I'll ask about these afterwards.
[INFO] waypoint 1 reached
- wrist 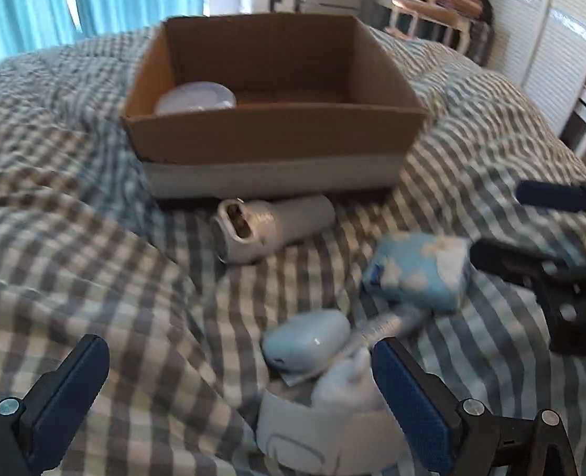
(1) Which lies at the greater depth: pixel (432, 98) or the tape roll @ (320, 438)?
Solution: pixel (432, 98)
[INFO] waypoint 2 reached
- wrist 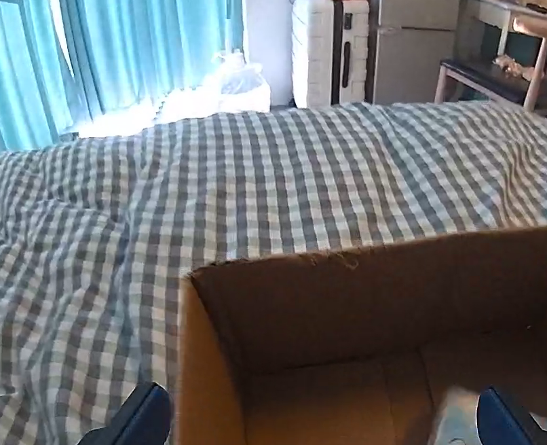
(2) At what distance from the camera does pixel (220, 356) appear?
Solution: 0.20 m
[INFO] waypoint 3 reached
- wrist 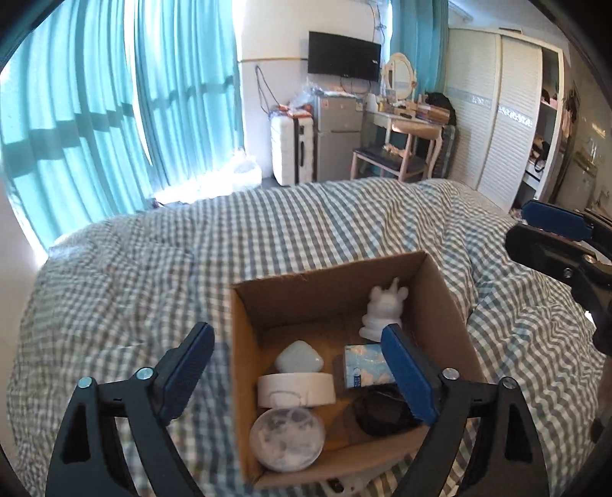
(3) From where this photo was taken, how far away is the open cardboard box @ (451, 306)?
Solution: 0.20 m
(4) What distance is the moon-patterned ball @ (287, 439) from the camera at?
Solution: 0.15 m
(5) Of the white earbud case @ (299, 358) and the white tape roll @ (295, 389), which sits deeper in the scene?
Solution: the white earbud case
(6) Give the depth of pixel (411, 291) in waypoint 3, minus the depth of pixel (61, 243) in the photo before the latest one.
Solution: -0.08 m
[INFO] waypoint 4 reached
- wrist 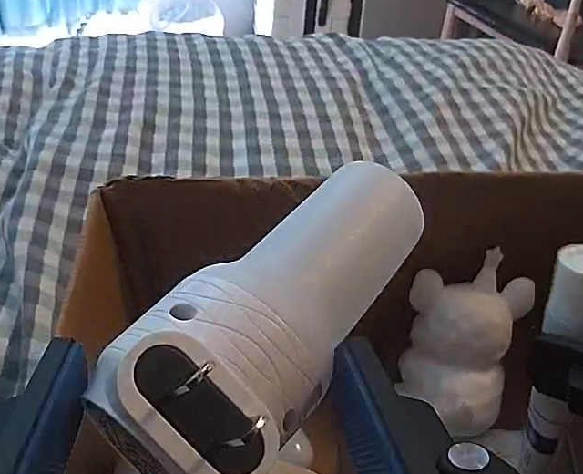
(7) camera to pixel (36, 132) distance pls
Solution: 0.36 m
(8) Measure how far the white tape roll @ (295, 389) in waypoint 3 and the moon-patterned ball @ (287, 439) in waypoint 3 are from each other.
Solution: 0.05 m
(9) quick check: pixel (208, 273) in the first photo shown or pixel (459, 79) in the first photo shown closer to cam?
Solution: pixel (208, 273) in the first photo shown
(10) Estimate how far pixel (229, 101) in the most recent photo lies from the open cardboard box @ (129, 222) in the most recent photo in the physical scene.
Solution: 0.25 m
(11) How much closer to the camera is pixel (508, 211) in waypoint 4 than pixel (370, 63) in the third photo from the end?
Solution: 1.54 m
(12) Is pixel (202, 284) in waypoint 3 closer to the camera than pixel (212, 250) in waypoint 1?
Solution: nope
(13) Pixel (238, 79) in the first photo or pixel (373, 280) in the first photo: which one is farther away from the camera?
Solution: pixel (238, 79) in the first photo
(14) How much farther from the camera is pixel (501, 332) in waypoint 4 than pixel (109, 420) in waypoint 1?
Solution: 0.12 m
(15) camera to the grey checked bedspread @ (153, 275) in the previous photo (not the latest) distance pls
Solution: 0.36 m
